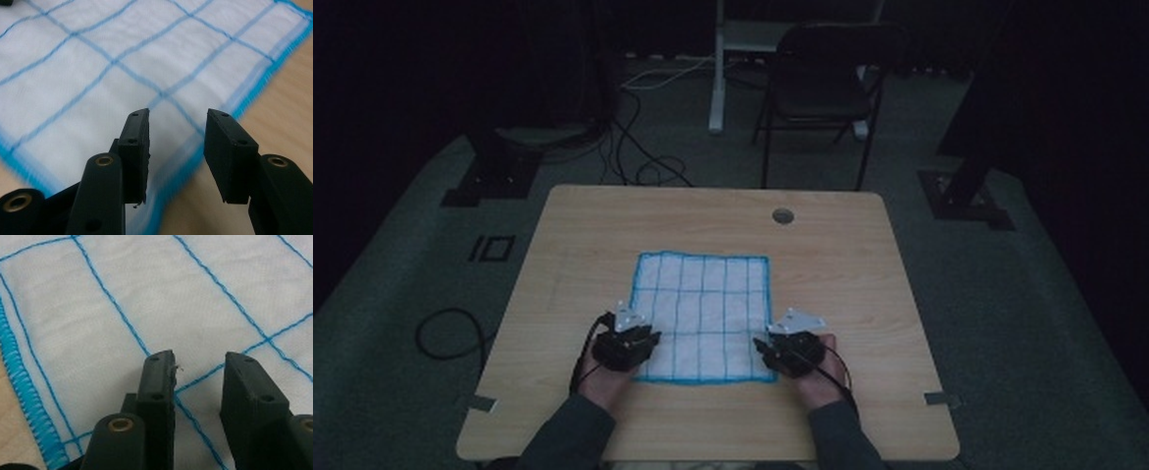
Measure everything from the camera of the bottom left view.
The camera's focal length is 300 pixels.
Which is closer: the cloth at [237, 291], the spot at [244, 437]?
The spot at [244, 437].
Which is nearer in depth, the spot at [227, 295] or the spot at [40, 451]?
The spot at [40, 451].
Less than 0.08 metres between the lens and the spot at [54, 283]? Reply YES or NO.
NO.
How far into the scene is the spot at [279, 423], counting from the camera in m?
~0.070 metres.
How far back from the lens is the spot at [289, 316] in m?
~0.132 metres.
is the camera less than 0.08 metres away from the spot at [33, 385]
Reply YES or NO.
NO.
